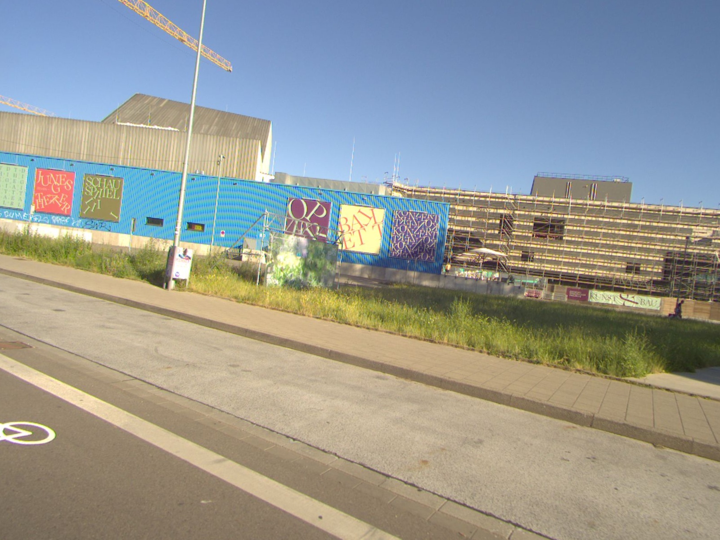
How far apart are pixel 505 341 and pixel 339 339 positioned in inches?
130

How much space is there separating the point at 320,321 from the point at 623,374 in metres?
6.29

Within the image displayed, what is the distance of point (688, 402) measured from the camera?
6.19 meters

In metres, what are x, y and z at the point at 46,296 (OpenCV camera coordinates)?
(-7.31, 0.61, 10.93)

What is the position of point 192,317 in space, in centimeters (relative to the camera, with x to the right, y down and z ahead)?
(-342, 95, 935)

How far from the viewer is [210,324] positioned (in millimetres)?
9024

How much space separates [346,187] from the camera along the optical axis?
49739 mm

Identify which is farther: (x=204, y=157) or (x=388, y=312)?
(x=204, y=157)

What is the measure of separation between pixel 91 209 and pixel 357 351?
161ft

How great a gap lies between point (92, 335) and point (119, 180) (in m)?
45.6

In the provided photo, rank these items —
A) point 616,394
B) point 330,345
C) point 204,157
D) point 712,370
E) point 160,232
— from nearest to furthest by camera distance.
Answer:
1. point 616,394
2. point 330,345
3. point 712,370
4. point 160,232
5. point 204,157

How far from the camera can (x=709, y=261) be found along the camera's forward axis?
7313cm

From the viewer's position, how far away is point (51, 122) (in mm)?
71028

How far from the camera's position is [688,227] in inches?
2998

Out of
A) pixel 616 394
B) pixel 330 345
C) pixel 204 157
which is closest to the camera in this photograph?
pixel 616 394

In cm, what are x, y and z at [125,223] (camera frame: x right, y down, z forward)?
(-2384, -449, 4724)

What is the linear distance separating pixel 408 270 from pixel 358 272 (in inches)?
191

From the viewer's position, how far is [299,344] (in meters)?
7.73

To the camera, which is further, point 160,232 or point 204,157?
point 204,157

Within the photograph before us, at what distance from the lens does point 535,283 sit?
240ft

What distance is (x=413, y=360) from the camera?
23.8ft

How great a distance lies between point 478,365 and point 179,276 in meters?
9.60

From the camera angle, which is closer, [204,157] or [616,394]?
[616,394]
